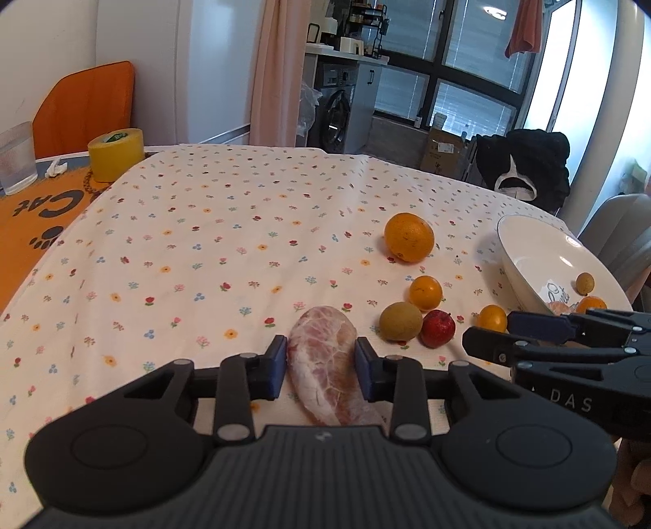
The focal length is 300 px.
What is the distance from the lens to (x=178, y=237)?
239 mm

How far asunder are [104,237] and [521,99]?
290.0 centimetres

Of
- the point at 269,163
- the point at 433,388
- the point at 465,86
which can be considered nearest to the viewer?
the point at 433,388

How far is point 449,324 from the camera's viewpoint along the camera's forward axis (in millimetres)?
186

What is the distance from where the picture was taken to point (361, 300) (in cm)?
21.7

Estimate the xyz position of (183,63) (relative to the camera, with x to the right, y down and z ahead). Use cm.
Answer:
(-38.4, -57.7, 62.5)

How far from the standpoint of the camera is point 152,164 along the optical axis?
0.317m

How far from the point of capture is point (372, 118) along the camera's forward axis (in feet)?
8.138

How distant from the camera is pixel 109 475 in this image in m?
0.038

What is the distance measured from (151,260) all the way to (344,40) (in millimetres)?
1936

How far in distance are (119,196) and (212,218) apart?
10.3 centimetres

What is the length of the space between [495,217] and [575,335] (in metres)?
0.268

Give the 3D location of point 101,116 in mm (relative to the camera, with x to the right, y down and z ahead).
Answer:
(-673, -472, 648)

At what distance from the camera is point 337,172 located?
365 mm

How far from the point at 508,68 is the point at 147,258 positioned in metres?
2.900

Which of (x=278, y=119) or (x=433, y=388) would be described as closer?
(x=433, y=388)

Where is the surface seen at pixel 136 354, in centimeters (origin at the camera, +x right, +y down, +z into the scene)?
(-11.2, 4.9, 15.3)

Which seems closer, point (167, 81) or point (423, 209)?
point (423, 209)

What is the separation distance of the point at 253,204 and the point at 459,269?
0.685 feet

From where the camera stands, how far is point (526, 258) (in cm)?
28.0

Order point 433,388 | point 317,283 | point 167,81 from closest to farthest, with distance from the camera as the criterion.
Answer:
point 433,388, point 317,283, point 167,81

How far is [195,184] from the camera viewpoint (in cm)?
30.8

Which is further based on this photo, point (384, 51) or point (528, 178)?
point (384, 51)
